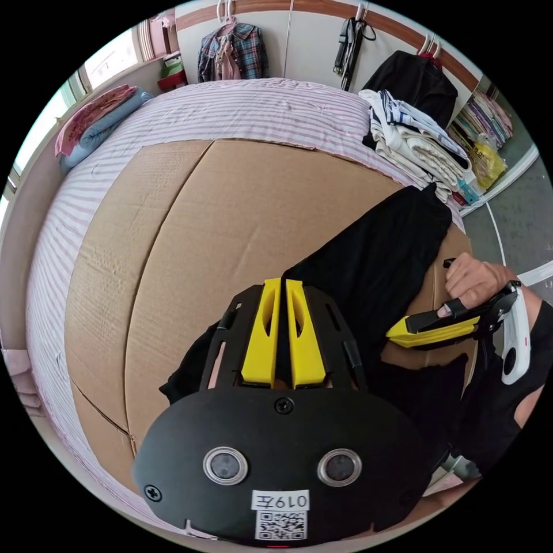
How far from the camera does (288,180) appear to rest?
0.977ft

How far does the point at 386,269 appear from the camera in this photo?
262 millimetres

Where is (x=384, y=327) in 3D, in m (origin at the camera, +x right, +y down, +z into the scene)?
(0.181, 0.079, 0.238)

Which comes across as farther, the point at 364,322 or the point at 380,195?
the point at 380,195

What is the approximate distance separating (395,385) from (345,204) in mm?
361

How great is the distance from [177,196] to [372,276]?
1.409 ft

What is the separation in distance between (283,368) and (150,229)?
36.5 centimetres

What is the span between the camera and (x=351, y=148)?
36.9cm

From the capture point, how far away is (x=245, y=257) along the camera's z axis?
26.6 centimetres

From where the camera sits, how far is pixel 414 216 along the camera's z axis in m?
0.29

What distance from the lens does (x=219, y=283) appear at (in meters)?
0.26

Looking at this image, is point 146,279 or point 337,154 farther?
point 337,154

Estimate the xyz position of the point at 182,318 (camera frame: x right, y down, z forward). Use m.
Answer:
(-0.163, 0.064, 0.244)

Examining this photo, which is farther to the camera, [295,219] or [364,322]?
[295,219]

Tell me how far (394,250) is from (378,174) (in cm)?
21.8

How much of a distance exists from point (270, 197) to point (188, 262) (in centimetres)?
19.6

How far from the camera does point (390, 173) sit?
0.36 metres

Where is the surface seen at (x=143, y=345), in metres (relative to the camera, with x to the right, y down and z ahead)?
(-0.258, 0.122, 0.228)

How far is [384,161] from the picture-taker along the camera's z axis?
1.206 ft

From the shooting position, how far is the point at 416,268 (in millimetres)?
261

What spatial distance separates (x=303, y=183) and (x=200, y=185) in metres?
0.22
